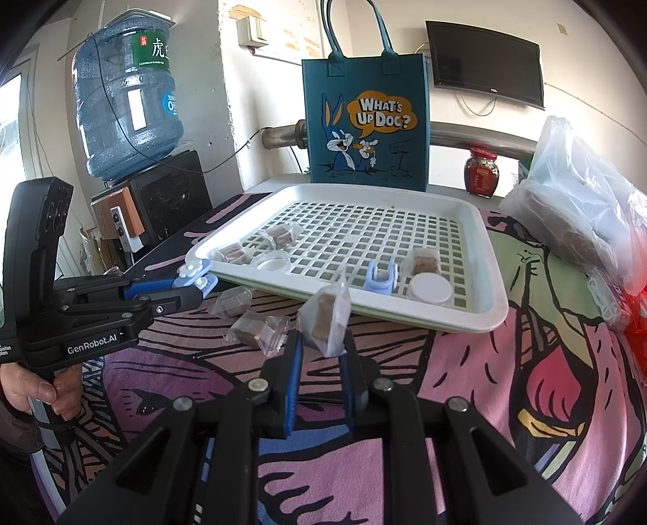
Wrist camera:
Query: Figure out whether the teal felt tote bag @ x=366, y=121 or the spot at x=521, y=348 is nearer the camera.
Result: the spot at x=521, y=348
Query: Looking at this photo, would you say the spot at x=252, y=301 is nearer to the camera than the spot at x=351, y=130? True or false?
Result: true
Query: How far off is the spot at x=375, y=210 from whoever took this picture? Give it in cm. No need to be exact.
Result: roughly 35 cm
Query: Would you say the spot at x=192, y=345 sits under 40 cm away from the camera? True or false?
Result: true
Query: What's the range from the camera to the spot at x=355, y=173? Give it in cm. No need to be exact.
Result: roughly 49 cm
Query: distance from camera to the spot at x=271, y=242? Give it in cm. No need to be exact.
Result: roughly 29 cm
